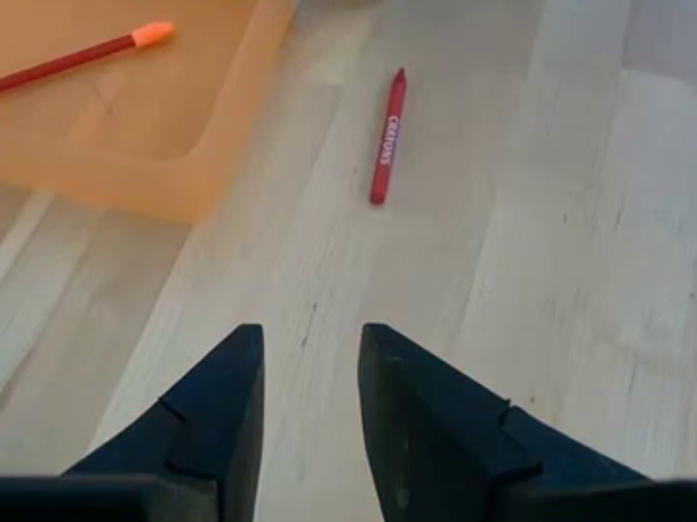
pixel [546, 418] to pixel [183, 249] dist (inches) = 7.3
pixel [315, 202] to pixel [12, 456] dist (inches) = 7.4
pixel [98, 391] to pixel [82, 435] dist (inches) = 0.8
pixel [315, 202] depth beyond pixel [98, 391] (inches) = 1.9
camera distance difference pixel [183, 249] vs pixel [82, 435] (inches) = 1.7
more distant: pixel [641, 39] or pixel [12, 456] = pixel [641, 39]
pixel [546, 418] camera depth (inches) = 11.2
